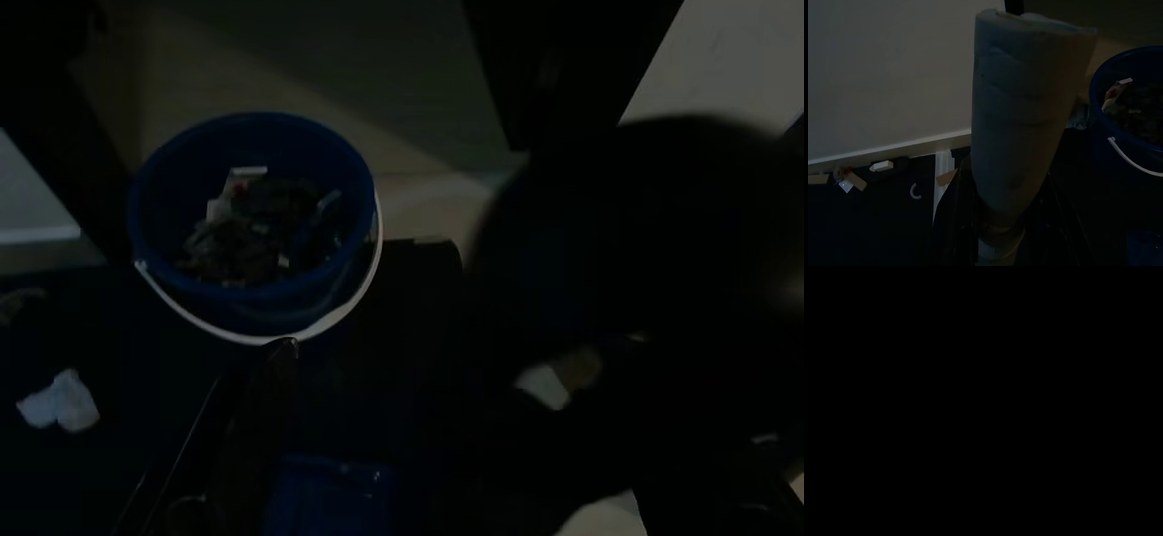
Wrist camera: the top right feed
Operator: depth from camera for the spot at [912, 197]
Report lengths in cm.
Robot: approx. 62.8 centimeters
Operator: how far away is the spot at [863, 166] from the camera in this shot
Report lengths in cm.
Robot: approx. 71.5 centimeters
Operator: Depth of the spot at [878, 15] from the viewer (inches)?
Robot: approx. 13.5 inches
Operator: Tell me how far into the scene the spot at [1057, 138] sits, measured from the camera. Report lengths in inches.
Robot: approx. 2.4 inches
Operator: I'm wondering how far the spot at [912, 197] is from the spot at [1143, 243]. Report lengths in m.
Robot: approx. 0.561 meters
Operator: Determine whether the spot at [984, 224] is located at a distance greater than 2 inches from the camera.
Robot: yes
